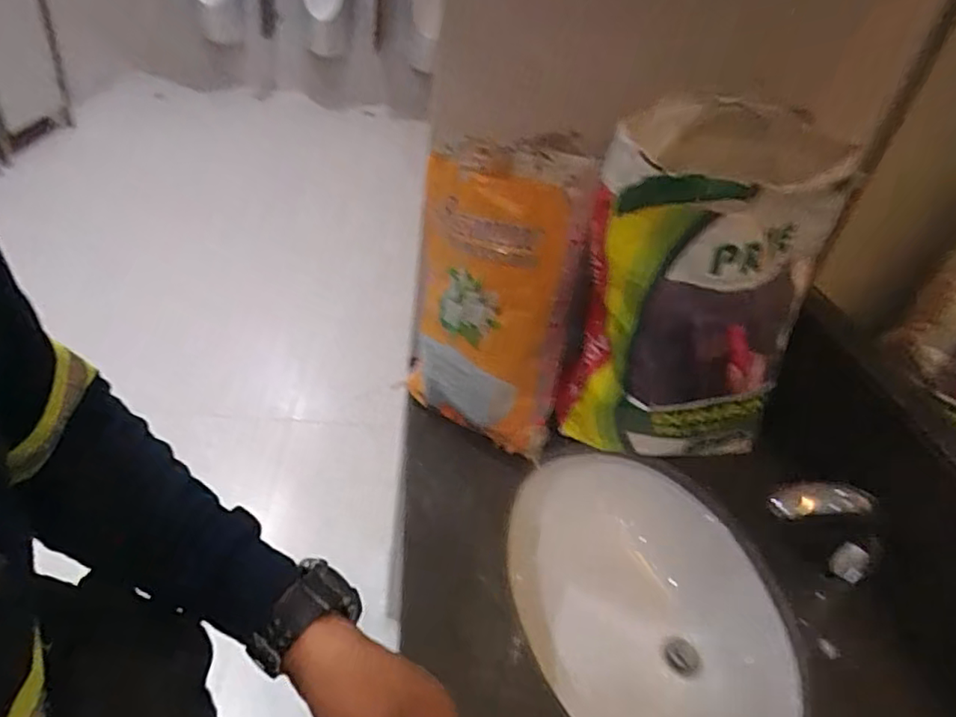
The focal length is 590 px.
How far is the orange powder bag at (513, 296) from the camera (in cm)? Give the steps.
Endpoints: (562, 134), (502, 449)
True size ≈ 40.9 cm
Apparent size = sqrt((562 - 502)^2 + (449 - 134)^2) = 321 px
Distance = focal length * true size / apparent size = 590 * 40.9 / 321 = 75.2 cm
